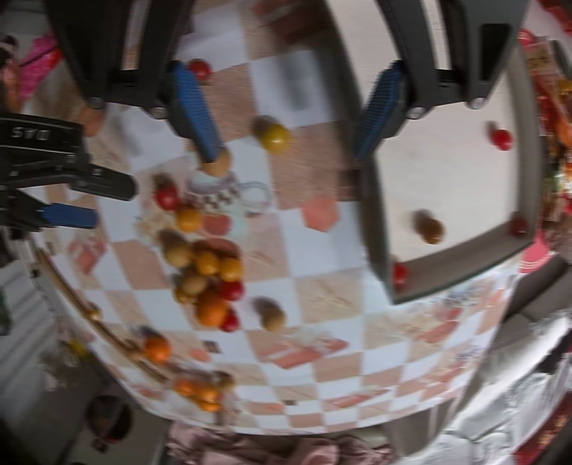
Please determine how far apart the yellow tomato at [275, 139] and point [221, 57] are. 8.9 centimetres.
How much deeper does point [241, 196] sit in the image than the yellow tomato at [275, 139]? 3.5 centimetres.
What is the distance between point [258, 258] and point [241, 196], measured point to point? 5.7 centimetres.
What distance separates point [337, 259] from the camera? 20.3 centimetres.
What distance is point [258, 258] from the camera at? 20.6 centimetres.
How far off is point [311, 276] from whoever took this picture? 21.1 centimetres.
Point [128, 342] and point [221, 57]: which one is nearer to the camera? Point [221, 57].
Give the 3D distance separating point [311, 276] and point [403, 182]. 11.7 centimetres.
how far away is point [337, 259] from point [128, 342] 34.9 centimetres.
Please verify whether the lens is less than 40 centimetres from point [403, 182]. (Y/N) Y.
